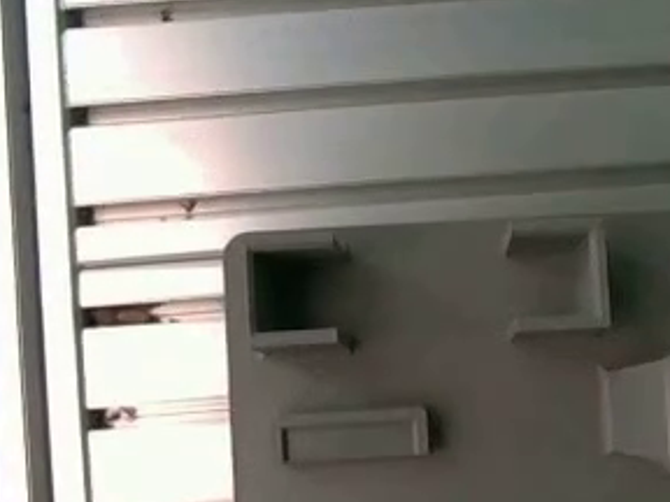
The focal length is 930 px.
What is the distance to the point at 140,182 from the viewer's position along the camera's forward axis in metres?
0.38

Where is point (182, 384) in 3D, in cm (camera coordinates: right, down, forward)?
(-5.8, 5.2, 36.6)

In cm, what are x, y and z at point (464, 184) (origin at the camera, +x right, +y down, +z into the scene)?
(5.1, -2.6, 36.4)

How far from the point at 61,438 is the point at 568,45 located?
250 millimetres

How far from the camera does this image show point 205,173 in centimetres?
37.8

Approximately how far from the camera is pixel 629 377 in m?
0.29

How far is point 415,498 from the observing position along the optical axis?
0.34 metres

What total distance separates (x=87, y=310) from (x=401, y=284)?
125 mm

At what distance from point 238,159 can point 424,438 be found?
0.13 m

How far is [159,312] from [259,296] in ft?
0.21

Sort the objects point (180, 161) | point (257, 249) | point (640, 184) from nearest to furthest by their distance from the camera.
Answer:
point (257, 249) < point (640, 184) < point (180, 161)

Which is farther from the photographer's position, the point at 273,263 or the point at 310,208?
the point at 310,208

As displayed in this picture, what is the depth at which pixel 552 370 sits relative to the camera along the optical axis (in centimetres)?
34.0

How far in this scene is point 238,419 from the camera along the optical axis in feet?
1.16

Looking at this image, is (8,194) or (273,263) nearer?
(273,263)

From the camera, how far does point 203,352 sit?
36.7 cm

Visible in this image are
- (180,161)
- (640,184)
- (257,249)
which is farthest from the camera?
(180,161)

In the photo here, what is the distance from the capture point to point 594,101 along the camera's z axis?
0.36 m

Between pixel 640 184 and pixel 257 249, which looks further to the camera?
pixel 640 184

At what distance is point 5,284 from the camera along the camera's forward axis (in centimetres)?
38.0

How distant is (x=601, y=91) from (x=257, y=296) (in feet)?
0.52

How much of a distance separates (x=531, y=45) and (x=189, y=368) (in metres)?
0.18

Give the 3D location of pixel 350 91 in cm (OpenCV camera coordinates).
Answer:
(0.7, -6.2, 37.7)
